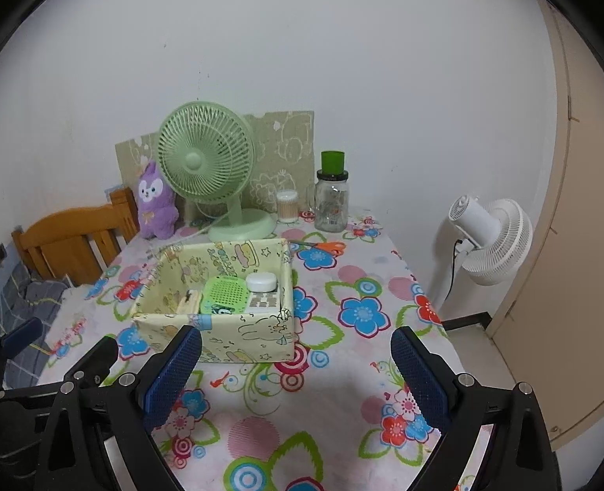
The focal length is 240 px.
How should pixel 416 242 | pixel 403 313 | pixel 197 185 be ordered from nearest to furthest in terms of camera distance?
1. pixel 403 313
2. pixel 197 185
3. pixel 416 242

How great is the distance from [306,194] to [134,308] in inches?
21.26

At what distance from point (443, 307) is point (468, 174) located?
2.203 feet

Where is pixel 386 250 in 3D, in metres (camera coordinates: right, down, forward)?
(0.185, 0.010, 0.506)

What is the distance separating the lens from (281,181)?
656 mm

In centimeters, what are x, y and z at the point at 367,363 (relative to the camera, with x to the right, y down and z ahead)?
(8.7, 15.2, 28.1)

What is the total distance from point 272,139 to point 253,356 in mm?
529

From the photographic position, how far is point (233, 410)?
0.226 meters

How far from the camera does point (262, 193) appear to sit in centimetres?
66.9

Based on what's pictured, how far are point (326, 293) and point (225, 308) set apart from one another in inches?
6.63

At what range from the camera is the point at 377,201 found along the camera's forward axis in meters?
0.702

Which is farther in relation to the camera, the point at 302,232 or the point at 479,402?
the point at 302,232

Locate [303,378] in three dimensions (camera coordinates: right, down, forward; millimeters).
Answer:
(2, 163, 267)

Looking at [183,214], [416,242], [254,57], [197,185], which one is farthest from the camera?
[416,242]

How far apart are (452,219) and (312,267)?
459mm

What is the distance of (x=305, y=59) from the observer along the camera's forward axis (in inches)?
19.05

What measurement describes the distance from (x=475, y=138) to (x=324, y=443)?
88.9cm

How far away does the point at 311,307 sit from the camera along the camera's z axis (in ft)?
1.228

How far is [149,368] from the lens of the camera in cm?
6.9

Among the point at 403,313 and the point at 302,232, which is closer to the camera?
the point at 403,313

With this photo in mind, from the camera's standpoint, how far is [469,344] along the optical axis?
102.7 cm

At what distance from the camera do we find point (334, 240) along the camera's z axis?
1.794ft

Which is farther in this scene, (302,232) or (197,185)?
(302,232)
